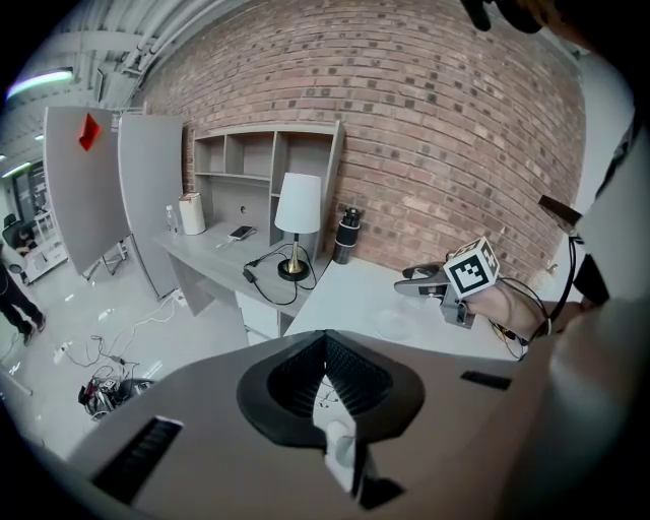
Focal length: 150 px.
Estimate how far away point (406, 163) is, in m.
0.54
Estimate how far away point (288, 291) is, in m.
0.54
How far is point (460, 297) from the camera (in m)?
0.20
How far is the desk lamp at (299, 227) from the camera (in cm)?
48.2
